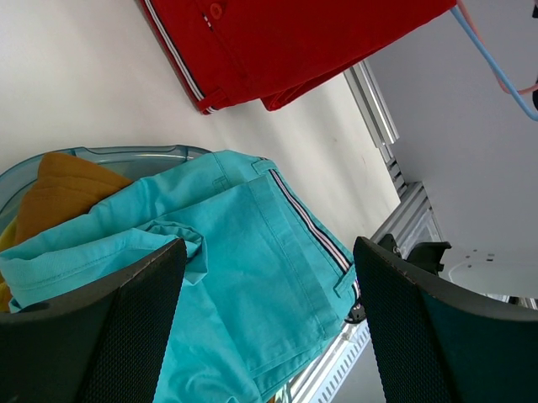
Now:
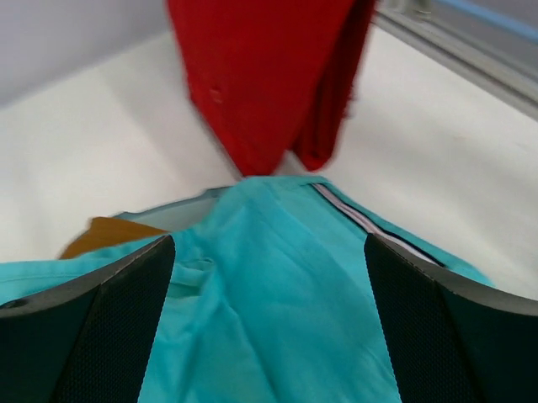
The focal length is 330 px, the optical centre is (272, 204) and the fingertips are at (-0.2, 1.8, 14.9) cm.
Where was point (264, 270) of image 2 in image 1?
[240, 248]
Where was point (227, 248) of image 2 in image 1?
[204, 219]
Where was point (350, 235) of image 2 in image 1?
[301, 229]
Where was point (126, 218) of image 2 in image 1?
[88, 158]
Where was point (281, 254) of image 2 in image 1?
[262, 240]
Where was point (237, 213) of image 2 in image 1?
[221, 189]
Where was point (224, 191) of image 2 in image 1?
[196, 153]
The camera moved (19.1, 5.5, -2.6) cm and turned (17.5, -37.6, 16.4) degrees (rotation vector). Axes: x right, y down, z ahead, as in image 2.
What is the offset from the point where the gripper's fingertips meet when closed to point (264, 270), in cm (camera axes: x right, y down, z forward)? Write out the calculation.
Match in image 1: (240, 248)
Lens distortion: small
Without the rotation = (240, 248) rotated by (-17.5, 37.6, -16.4) degrees = (526, 354)
Parallax in x = 526 - 264 = 262 px
Pixels from centre = 526 - 272 = 254 px
Depth = (focal length × move right - pixels from centre × move ahead) / parallax = (330 × 19.1 - 254 × (-2.6)) / 262 = (6303 - (-660.4)) / 262 = 6963.4 / 262 = 26.6 cm
Right of the camera = (x - centre x) × depth / focal length = (264 - 272) × 26.6 / 330 = -0.6 cm
Down from the camera = (y - centre y) × depth / focal length = (270 - 204) × 26.6 / 330 = 5.3 cm
Offset = (right, down, depth) - fingertips = (-0.6, 5.3, 26.6) - (-0.2, 1.8, 14.9) = (-0.4, 3.5, 11.7) cm
Between the fingers? no
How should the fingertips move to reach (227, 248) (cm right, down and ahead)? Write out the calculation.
Match in image 1: (204, 219)
Lens distortion: small
Without the rotation = (204, 219) rotated by (-17.5, 37.6, -16.4) degrees = (461, 321)
Parallax in x = 461 - 227 = 234 px
Pixels from centre = 461 - 272 = 189 px
Depth = (focal length × move right - pixels from centre × move ahead) / parallax = (330 × 19.1 - 189 × (-2.6)) / 234 = (6303 - (-491.4)) / 234 = 6794.4 / 234 = 29.0 cm
Right of the camera = (x - centre x) × depth / focal length = (227 - 272) × 29.0 / 330 = -4.0 cm
Down from the camera = (y - centre y) × depth / focal length = (248 - 204) × 29.0 / 330 = 3.9 cm
Offset = (right, down, depth) - fingertips = (-4.0, 3.9, 29.0) - (-0.2, 1.8, 14.9) = (-3.8, 2.1, 14.1) cm
Between the fingers? no
